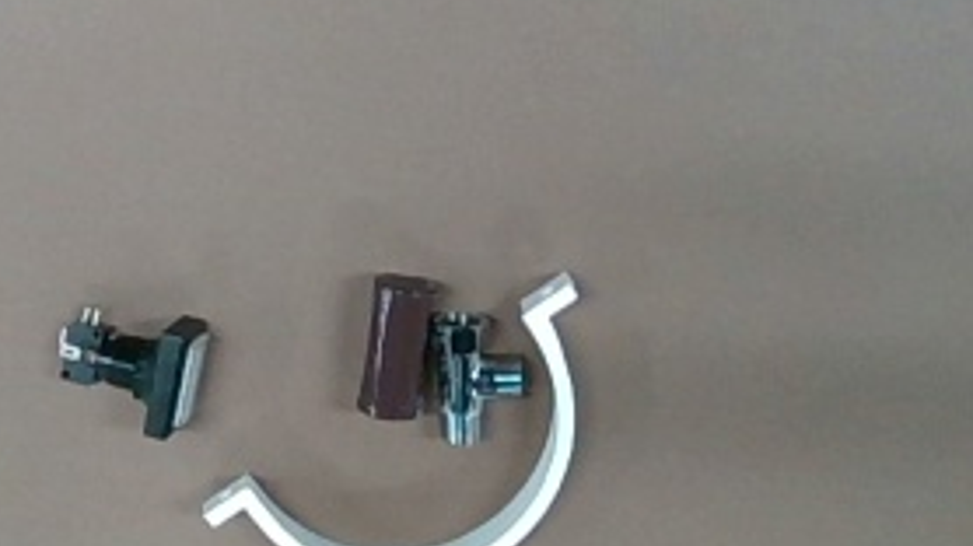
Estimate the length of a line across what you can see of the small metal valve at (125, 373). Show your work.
Actual size ~ 6.5 cm
Edges: (62, 369), (201, 380)
Size in pixels = sqrt((201 - 62)**2 + (380 - 369)**2) = 139 px
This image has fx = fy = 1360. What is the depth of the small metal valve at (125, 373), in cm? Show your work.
Distance from the camera = focal length * actual size / size in pixels = 1360 * 6.5 / 139 = 63.6 cm
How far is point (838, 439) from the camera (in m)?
0.62
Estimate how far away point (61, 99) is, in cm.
61.4
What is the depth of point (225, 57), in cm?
60.6
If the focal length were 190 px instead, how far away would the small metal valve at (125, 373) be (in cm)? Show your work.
Distance from the camera = focal length * actual size / size in pixels = 190 * 6.5 / 139 = 8.9 cm
